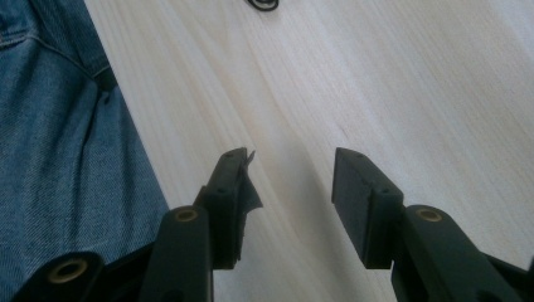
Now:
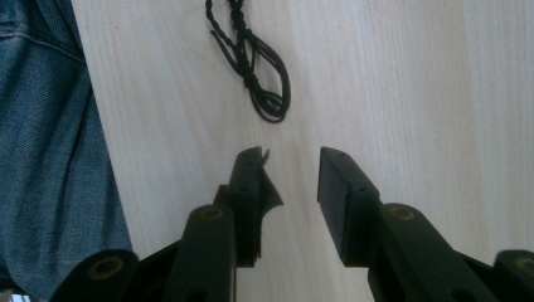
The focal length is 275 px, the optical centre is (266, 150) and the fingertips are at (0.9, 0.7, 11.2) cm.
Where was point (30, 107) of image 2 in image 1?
[43, 99]
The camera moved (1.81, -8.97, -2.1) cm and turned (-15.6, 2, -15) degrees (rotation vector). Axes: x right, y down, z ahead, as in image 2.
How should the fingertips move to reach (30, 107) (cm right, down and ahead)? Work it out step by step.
In image 1: (43, 99)
Lens distortion: small
Corrected for the turn = (43, 99) rotated by (15.6, -2, 15) degrees = (31, -57)
Parallax in y = -57 − 107 = -164 px
Pixels from centre = -57 − 150 = -207 px
Depth = (focal length × move down − pixels from centre × move ahead) / parallax = (275 × (-8.97) − (-207) × (-2.1)) / (-164) = (-2466.75 − 434.7) / (-164) = -2901.45 / (-164) = 17.7 cm
Right of the camera ≈ -15.4 cm
Down from the camera ≈ -2.8 cm
Offset = (right, down, depth) − fingertips = (-15.4, -2.8, 17.7) − (0.9, 0.7, 11.2) = (-16.3, -3.5, 6.5) cm
Between the fingers? no
